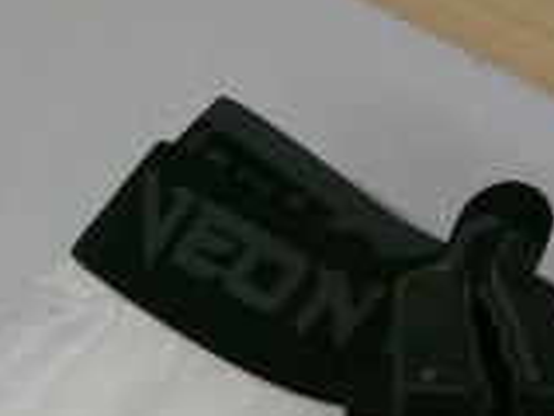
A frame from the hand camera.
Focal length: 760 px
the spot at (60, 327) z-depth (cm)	21.5
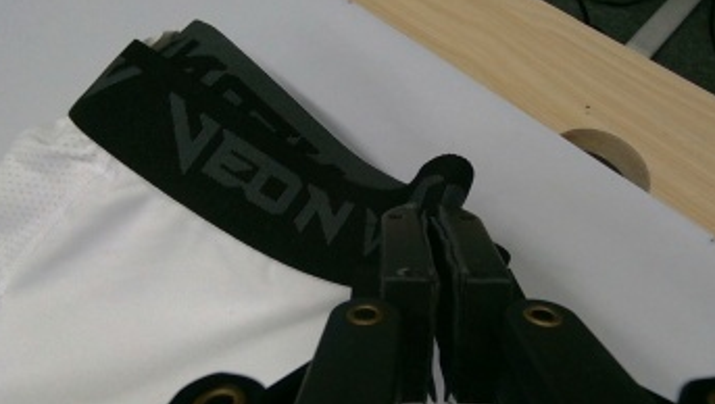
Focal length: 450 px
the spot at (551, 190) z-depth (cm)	17.8
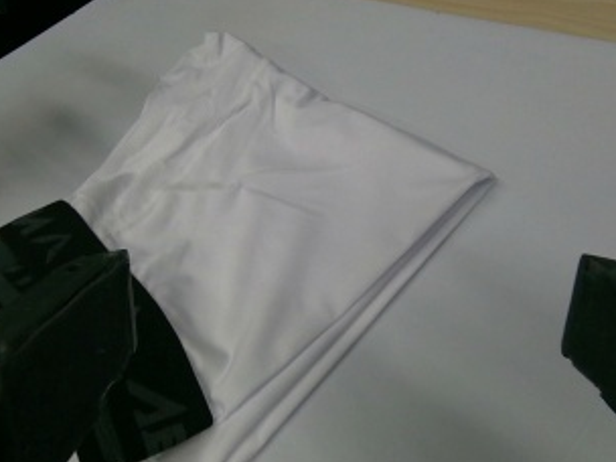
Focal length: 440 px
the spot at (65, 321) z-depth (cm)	6.7
